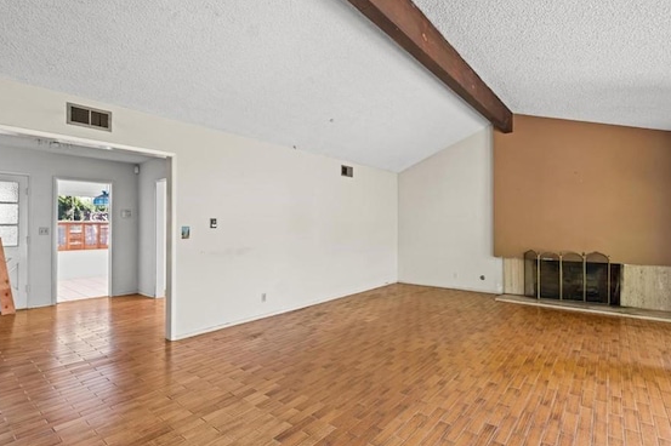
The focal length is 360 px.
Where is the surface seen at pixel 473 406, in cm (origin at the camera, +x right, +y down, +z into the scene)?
(105, 139, 269)

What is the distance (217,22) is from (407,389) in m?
3.41

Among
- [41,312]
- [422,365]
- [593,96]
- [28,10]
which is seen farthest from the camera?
[41,312]

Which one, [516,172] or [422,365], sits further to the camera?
[516,172]

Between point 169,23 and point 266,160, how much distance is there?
8.28 feet

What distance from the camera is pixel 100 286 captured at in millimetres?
7717

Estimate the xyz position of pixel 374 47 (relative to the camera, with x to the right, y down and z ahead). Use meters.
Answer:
(0.41, -1.85, 3.73)

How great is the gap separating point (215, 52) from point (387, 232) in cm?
562

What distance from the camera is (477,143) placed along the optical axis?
23.6ft

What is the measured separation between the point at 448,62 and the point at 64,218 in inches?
496

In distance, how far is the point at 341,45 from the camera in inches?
140

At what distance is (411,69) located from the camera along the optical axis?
4330 mm

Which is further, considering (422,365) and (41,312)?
(41,312)

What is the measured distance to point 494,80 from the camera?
4.95 meters

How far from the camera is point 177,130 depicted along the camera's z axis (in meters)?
4.21

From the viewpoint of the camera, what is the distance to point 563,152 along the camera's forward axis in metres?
6.21

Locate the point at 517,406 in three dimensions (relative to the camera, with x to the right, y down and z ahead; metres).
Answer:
(1.39, 1.40, 2.69)

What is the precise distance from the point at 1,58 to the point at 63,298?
5.12m

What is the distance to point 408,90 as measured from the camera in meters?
4.85

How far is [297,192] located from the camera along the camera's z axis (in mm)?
5786

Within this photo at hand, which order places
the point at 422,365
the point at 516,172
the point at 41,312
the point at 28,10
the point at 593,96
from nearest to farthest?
1. the point at 28,10
2. the point at 422,365
3. the point at 593,96
4. the point at 41,312
5. the point at 516,172

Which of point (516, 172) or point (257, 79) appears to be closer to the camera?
point (257, 79)

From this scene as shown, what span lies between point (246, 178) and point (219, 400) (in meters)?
2.98
